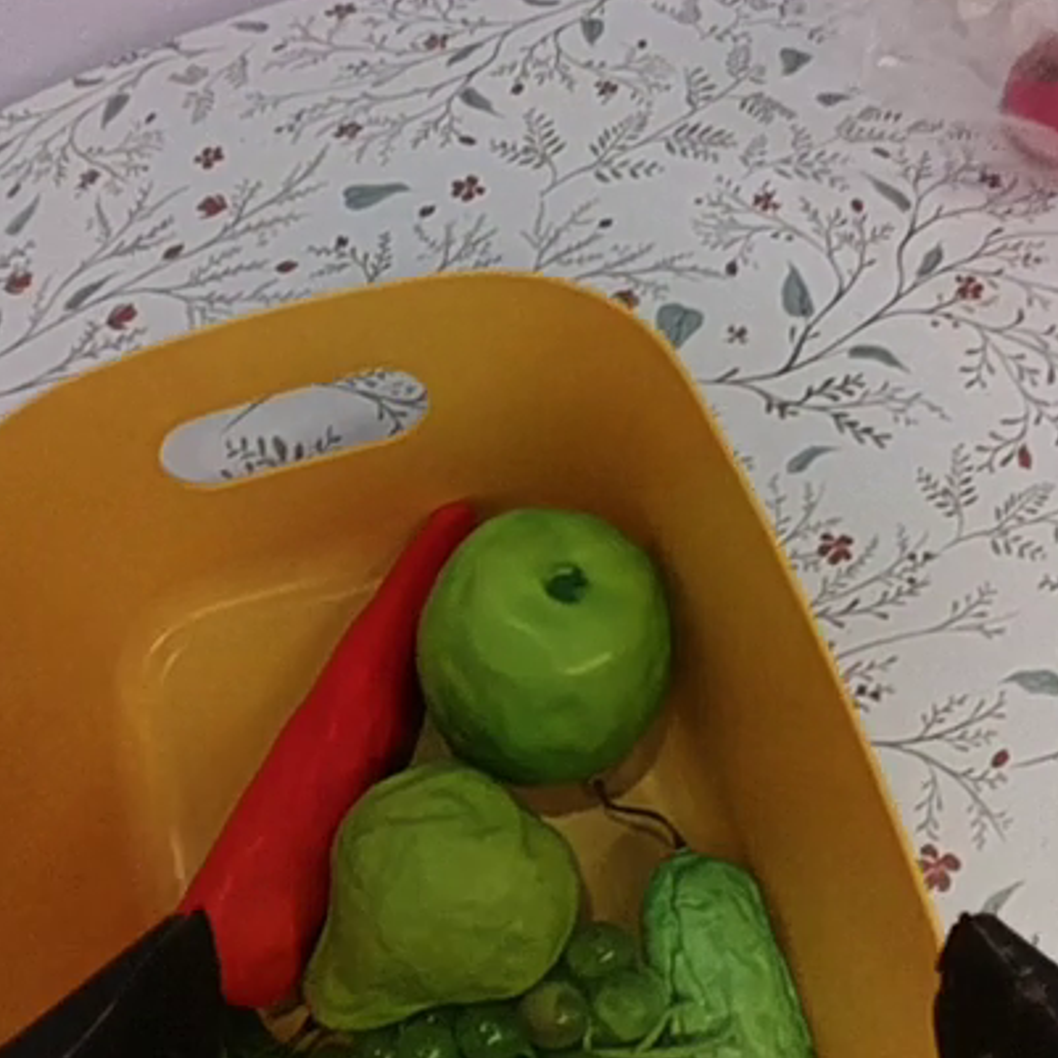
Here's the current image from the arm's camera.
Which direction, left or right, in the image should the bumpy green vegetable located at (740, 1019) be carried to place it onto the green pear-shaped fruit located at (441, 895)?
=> Left.
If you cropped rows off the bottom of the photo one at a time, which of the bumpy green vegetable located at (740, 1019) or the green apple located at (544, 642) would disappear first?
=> The bumpy green vegetable.
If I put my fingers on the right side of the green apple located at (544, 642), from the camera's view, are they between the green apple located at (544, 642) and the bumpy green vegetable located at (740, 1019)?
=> Yes.
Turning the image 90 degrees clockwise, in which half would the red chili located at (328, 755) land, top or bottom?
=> Top.
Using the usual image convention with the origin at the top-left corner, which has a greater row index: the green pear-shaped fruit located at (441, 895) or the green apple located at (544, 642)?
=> The green pear-shaped fruit.
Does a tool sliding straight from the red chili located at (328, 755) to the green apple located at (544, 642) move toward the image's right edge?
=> Yes.
